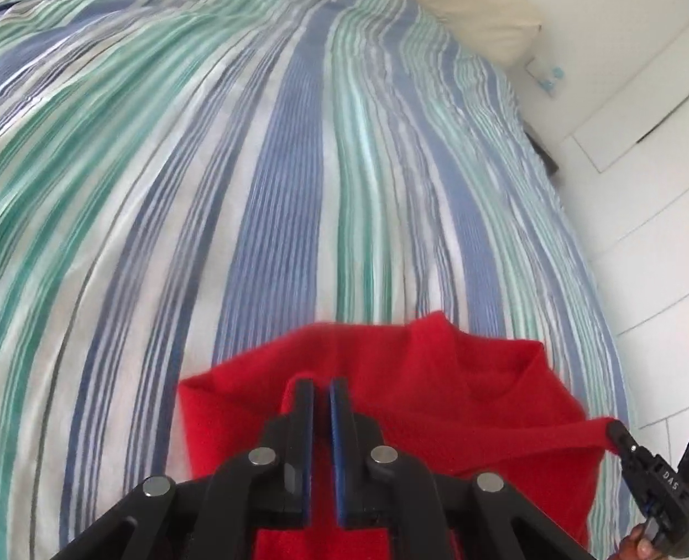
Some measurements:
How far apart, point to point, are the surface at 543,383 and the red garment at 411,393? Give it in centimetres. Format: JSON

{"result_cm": 16.7}

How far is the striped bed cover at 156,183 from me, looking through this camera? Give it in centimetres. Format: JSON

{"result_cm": 18.1}

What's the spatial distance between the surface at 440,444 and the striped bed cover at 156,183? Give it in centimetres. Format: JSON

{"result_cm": 22.3}

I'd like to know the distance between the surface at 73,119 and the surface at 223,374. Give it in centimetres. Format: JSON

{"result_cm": 21.2}

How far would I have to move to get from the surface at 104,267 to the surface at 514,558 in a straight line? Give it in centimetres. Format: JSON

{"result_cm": 19.1}

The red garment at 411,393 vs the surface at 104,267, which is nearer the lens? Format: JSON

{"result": "surface at 104,267"}

